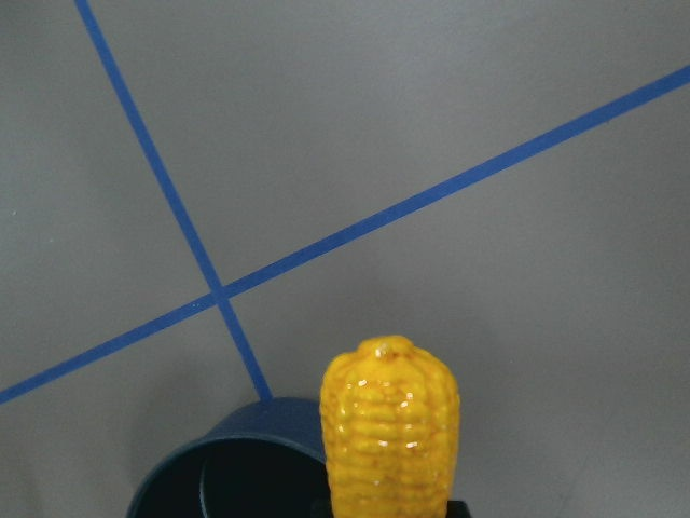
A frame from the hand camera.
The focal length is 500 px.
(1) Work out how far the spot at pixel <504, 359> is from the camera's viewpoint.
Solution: 33.9cm
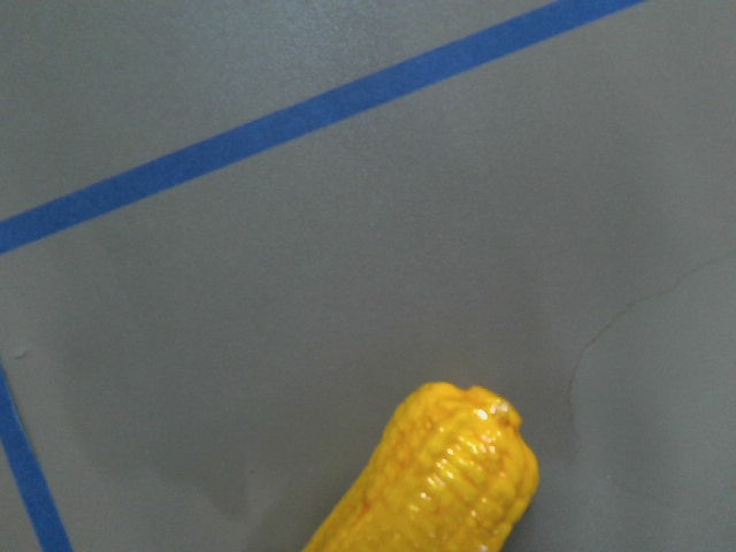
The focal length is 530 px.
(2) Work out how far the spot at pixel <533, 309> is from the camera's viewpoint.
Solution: 17.4cm
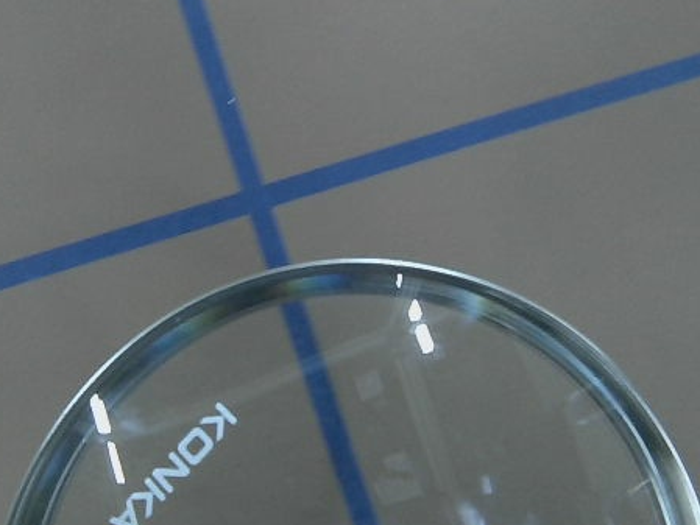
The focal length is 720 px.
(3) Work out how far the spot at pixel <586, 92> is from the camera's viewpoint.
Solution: 31.6cm
